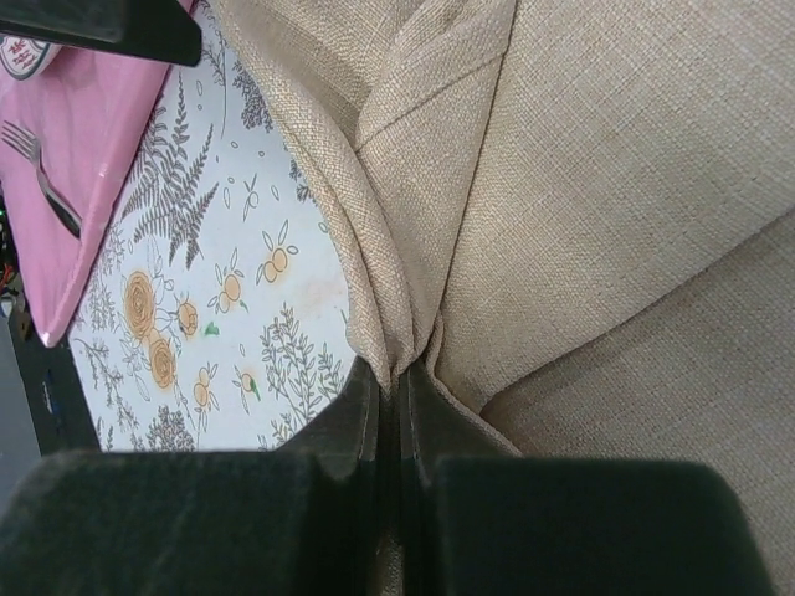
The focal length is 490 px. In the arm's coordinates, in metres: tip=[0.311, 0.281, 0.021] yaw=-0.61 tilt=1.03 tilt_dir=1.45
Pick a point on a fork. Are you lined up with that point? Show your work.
Fork: pixel (18, 137)
Spot straight below the gripper: (407, 363)
Error right in the image: about -0.386 m
Error up in the image: about 0.150 m
Image right, in the arm's axes = (cos(yaw), sin(yaw)) = (cos(-0.61), sin(-0.61)) = (0.820, -0.573)
Image up, in the arm's axes = (-sin(yaw), cos(yaw)) = (0.573, 0.820)
Move = error right * image right + error up * image up = -0.386 * (0.820, -0.573) + 0.150 * (0.573, 0.820) = (-0.231, 0.344) m
New position = tip + move = (0.311, 0.281) + (-0.231, 0.344) = (0.080, 0.625) m
Length of the move = sqrt((-0.231)^2 + 0.344^2) = 0.414 m
Lined up (within 0.02 m)? 0.414 >= 0.02, so no
